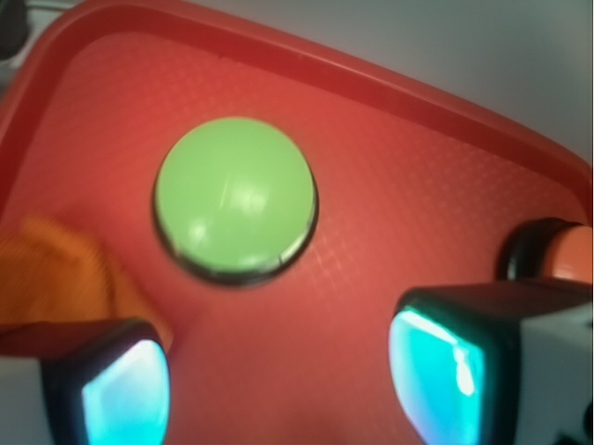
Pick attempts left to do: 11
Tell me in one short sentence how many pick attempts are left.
There are 11 pick attempts left.
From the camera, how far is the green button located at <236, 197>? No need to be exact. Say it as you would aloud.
One hundred thirty-six millimetres.
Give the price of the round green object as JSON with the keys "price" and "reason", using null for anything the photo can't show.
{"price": null, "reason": "The photo can't show what the object costs."}
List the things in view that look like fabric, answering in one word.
Cloth
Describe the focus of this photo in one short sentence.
The photo is soft and somewhat blurry.
